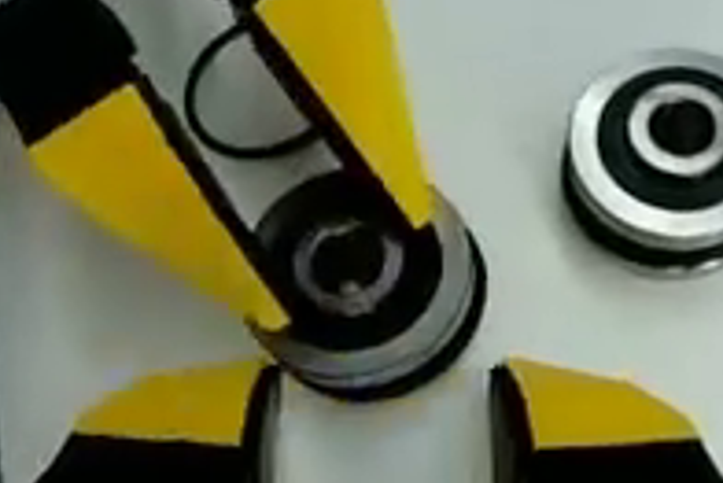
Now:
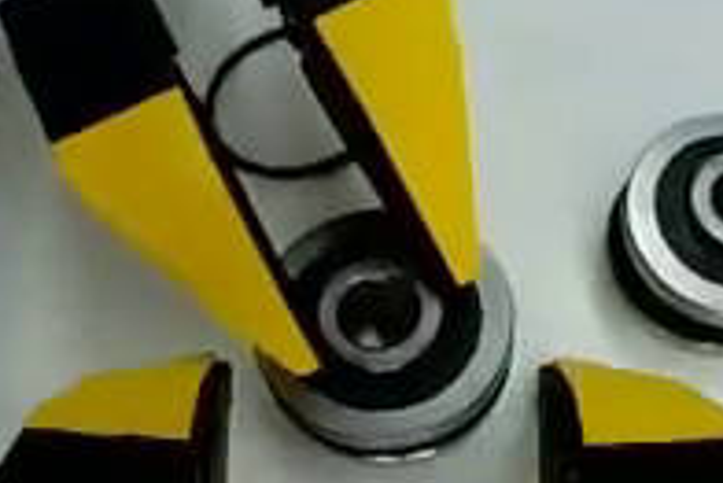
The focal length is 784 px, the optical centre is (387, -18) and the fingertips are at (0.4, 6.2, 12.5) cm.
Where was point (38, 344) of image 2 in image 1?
[57, 342]
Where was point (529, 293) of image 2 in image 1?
[488, 233]
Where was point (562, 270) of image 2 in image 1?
[516, 207]
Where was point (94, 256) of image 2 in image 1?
[87, 250]
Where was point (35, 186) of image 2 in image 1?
[30, 194]
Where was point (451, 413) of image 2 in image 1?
[422, 344]
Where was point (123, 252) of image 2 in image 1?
[111, 243]
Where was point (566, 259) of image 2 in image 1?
[519, 197]
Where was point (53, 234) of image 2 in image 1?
[52, 236]
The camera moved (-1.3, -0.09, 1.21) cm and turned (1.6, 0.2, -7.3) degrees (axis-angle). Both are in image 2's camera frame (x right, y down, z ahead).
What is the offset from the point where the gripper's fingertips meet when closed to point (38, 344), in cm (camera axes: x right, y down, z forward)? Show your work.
Same point in image 1: (57, 342)
Lens distortion: too large to triangulate
Estimated depth ≈ 13.2 cm
Right of the camera ≈ -6.9 cm
Down from the camera ≈ 7.2 cm
Offset = (right, down, depth) − fingertips = (-6.9, 7.2, 13.2) − (0.4, 6.2, 12.5) = (-7.3, 1.0, 0.7) cm
Would closing now pinch that exact spot? no
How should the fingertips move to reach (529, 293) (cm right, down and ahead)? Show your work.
Same point in image 1: (488, 233)
Lens distortion: too large to triangulate
Estimated depth ≈ 13.4 cm
Right of the camera ≈ 2.6 cm
Down from the camera ≈ 5.7 cm
Offset = (right, down, depth) − fingertips = (2.6, 5.7, 13.4) − (0.4, 6.2, 12.5) = (2.2, -0.5, 0.9) cm
Would closing now pinch that exact spot? maybe
